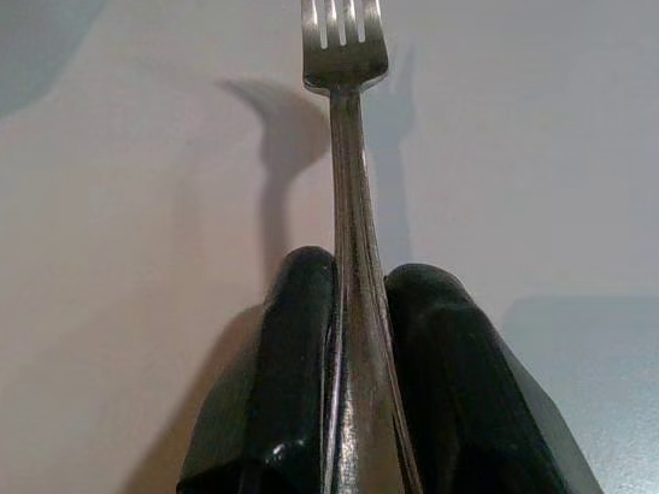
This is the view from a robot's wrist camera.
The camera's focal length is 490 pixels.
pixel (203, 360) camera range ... 11 centimeters
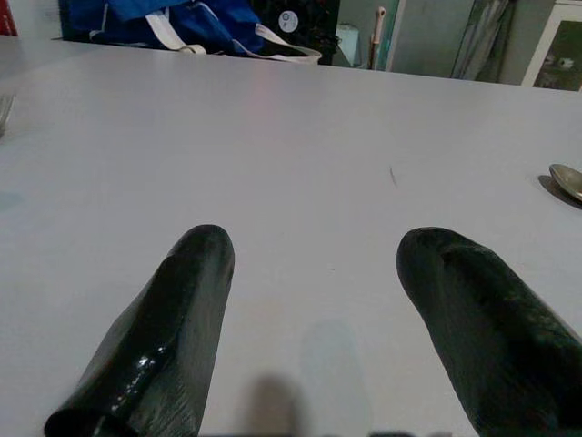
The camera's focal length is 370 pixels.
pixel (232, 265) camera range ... 11 centimeters
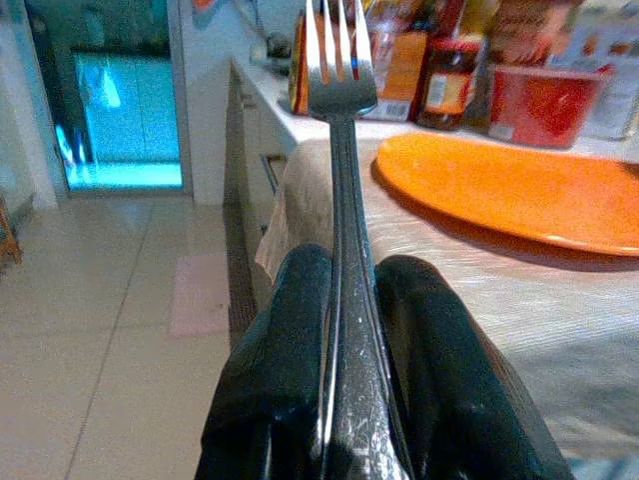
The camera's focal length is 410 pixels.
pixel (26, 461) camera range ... 85 centimeters
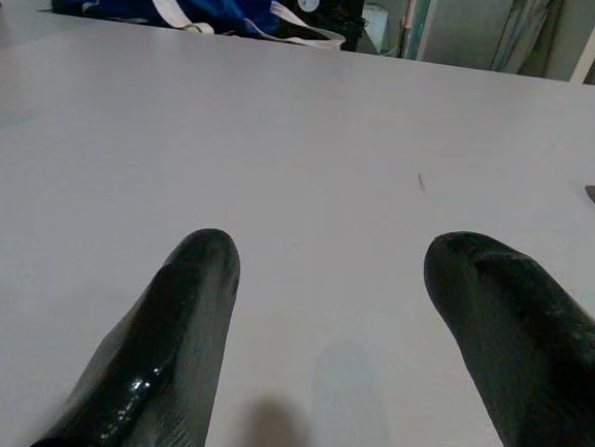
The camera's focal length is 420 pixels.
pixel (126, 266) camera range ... 18 centimeters
